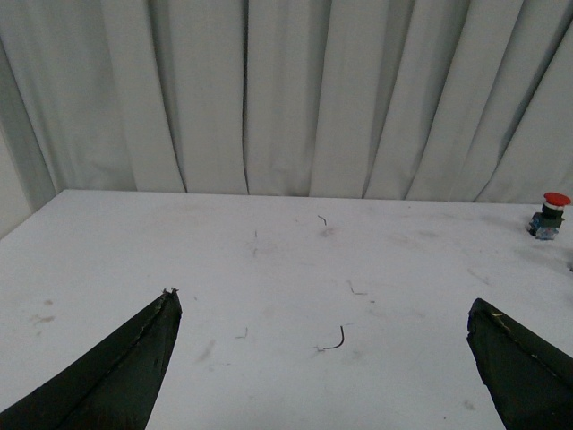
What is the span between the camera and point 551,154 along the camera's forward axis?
632mm

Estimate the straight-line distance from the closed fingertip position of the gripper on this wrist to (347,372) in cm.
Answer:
30.5

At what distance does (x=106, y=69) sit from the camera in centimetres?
55.4

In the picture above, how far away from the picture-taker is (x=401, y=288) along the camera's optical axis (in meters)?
0.485

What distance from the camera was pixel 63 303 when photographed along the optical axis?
0.436 m

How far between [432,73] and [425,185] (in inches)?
8.34

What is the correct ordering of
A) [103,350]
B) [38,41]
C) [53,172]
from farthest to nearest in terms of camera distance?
[53,172] > [38,41] > [103,350]

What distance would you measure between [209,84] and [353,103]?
0.229 metres

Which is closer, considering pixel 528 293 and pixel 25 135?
pixel 528 293

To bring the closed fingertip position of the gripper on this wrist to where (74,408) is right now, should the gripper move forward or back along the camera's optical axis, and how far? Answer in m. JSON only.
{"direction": "back", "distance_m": 0.042}

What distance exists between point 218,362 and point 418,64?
50.0 centimetres

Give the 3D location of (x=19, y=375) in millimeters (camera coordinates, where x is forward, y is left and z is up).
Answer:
(351, 265, -155)

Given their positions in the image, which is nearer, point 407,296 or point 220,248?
point 407,296

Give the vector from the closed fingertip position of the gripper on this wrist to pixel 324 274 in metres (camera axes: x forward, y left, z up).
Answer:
(0.404, -0.044, -0.056)

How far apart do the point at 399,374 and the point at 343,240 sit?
0.247 metres

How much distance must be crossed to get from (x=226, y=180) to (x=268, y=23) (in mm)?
279

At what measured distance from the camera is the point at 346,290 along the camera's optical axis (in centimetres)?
47.8

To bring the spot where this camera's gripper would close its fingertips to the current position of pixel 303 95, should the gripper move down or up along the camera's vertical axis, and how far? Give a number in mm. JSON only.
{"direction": "up", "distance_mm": 220}

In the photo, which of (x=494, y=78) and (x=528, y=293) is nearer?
(x=528, y=293)

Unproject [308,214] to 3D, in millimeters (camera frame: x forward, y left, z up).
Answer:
(647, -39, 9)

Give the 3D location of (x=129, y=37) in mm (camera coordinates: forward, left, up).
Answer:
(508, 226, 262)

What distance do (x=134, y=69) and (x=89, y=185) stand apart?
0.888 ft

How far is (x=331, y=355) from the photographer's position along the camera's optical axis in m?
0.387

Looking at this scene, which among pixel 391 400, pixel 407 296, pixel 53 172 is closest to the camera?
pixel 391 400

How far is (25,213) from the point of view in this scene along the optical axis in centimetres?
60.3

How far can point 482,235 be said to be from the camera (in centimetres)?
61.0

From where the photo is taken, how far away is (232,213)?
25.00 inches
